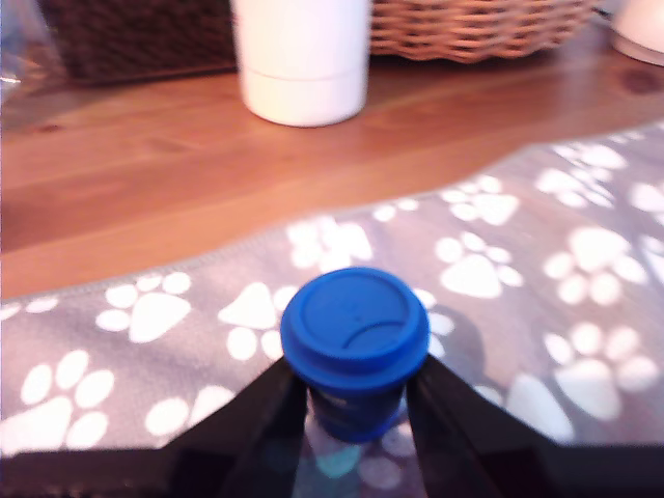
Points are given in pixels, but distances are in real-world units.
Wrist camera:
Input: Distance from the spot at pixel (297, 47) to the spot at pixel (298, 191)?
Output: 7.3 cm
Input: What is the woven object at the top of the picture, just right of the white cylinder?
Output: a wicker basket
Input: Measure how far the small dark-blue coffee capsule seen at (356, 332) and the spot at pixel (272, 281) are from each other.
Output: 7.3 cm
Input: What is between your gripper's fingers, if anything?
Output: a small blue capsule-like object
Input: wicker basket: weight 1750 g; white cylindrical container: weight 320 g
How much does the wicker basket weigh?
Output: The wicker basket weighs 1750 g.
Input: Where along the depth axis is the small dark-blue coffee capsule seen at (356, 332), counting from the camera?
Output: 9.8 cm
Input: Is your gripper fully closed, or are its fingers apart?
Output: My gripper's fingers are apart, with an object between them.
